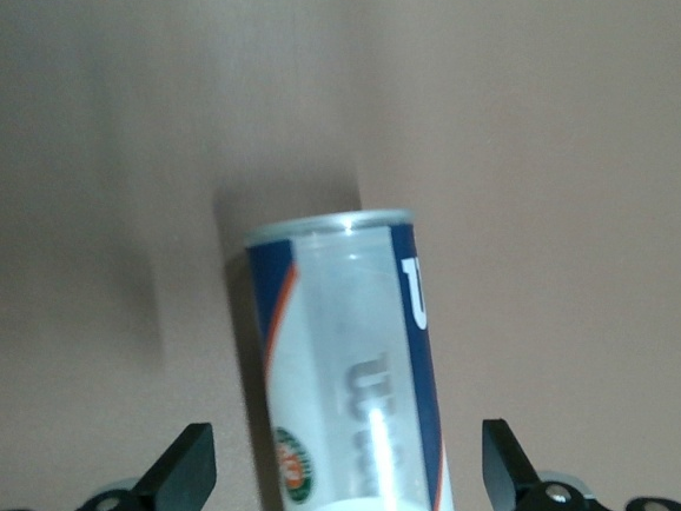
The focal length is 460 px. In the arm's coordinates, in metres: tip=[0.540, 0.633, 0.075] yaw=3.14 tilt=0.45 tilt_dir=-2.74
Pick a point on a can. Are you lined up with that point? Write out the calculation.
Can: at (342, 311)
Spot straight below the gripper: (342, 426)
Gap right in the picture ≈ 0.001 m
Gap up in the picture ≈ 0.044 m
Picture right, in the arm's axes = (cos(yaw), sin(yaw)) = (cos(3.14), sin(3.14)) = (-1.000, 0.002)
Picture up, in the arm's axes = (-sin(yaw), cos(yaw)) = (-0.002, -1.000)
Move = gap right × picture right + gap up × picture up = 0.001 × (-1.000, 0.002) + 0.044 × (-0.002, -1.000) = (-0.001, -0.044) m
Target = tip + move = (0.540, 0.633) + (-0.001, -0.044) = (0.539, 0.589) m
Length of the move = √((-0.001)² + (-0.044)²) = 0.044 m
Lined up (within 0.02 m)? 0.044 ≥ 0.02, so no
